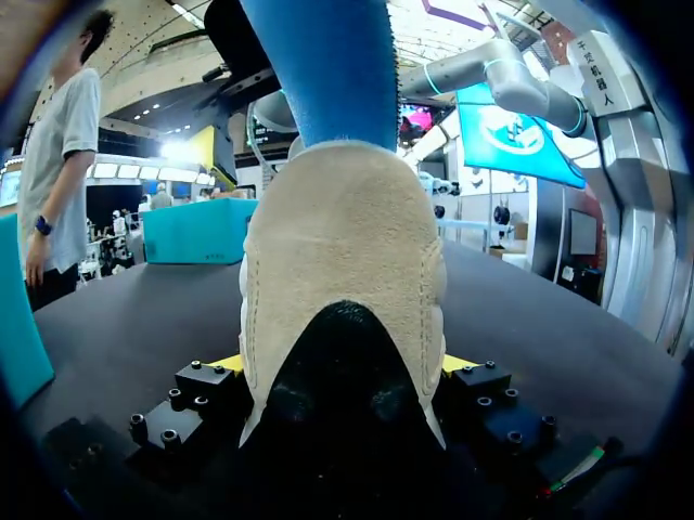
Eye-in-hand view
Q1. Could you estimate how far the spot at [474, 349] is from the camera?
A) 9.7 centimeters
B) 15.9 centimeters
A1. B)

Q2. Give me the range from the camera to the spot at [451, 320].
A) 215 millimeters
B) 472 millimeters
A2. A)

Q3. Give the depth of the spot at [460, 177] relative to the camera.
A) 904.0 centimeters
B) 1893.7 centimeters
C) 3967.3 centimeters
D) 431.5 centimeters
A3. D)

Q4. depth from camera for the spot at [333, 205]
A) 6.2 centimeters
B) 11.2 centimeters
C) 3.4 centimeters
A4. A)

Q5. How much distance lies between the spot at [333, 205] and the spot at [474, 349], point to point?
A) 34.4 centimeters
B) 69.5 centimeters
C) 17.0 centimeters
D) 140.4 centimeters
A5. C)

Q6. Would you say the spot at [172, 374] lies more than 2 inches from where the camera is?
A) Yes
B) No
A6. A)

